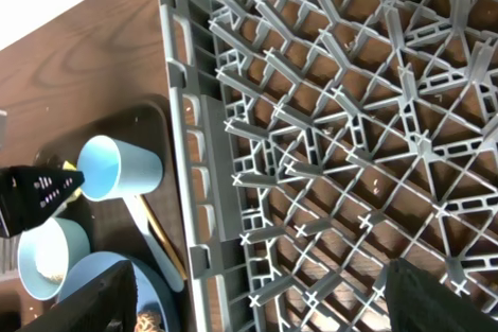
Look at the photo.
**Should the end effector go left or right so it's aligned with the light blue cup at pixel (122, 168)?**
Left.

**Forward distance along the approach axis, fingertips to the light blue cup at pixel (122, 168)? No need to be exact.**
About 28 cm.

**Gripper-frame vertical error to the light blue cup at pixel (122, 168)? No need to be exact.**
10 cm down.

